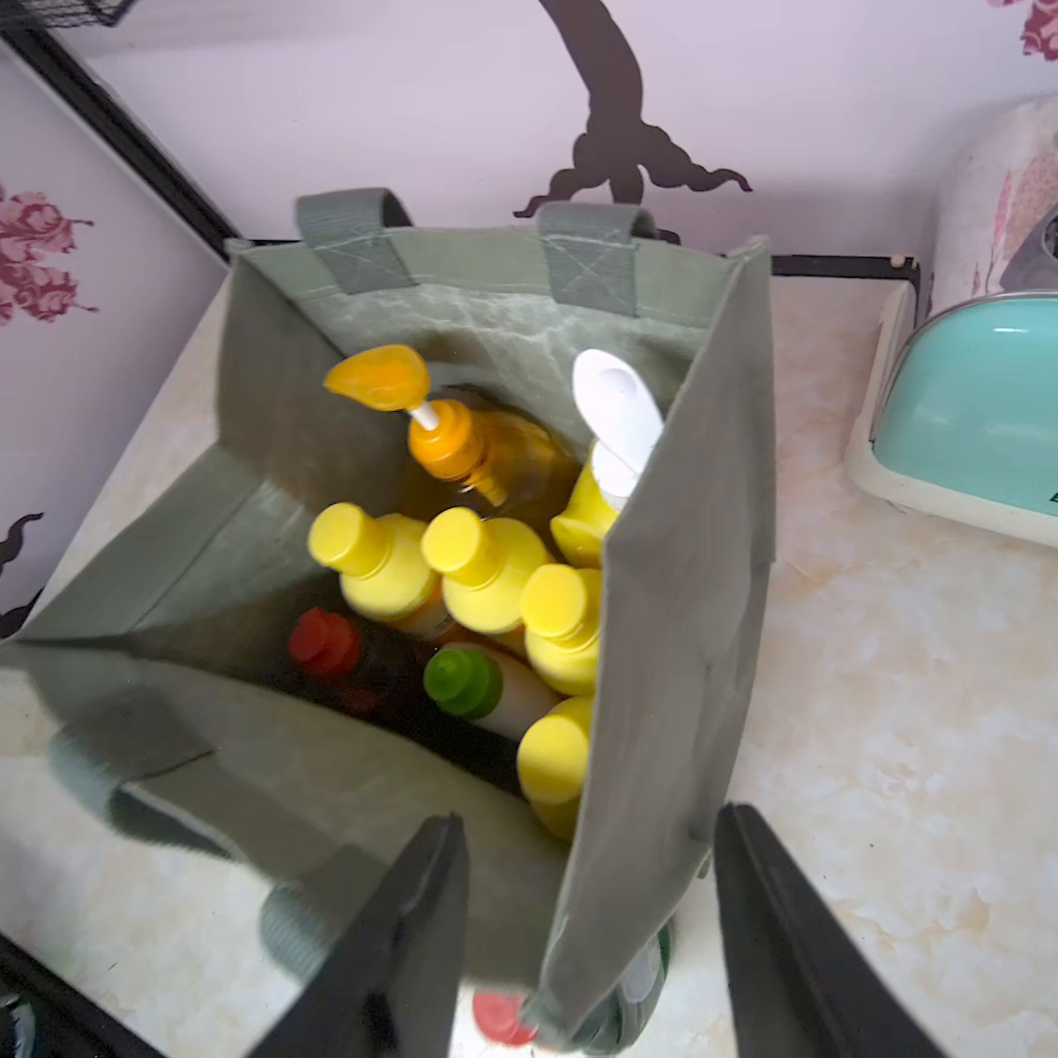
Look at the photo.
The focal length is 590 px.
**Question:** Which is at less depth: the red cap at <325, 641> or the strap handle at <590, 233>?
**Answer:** The strap handle, it seems.

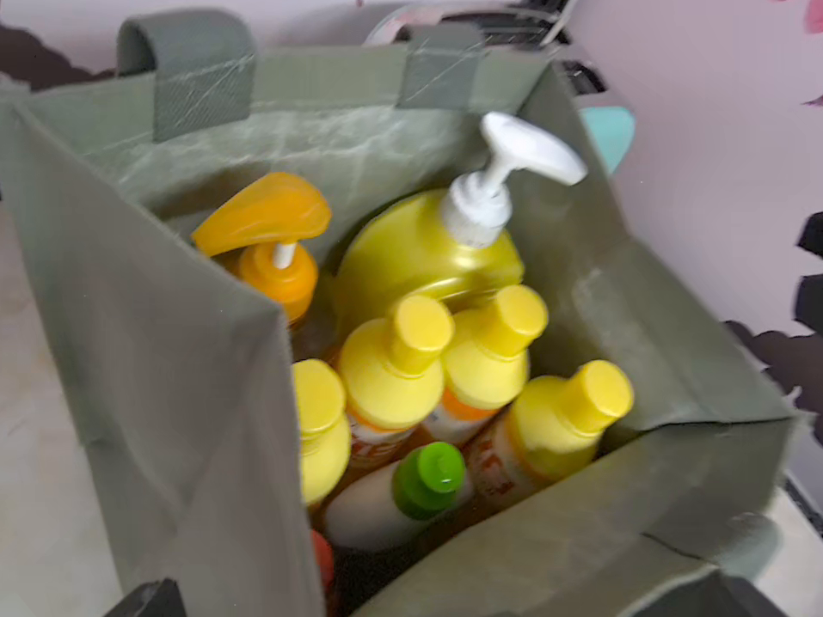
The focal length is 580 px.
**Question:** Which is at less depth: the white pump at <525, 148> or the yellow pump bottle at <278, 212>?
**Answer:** The yellow pump bottle, it seems.

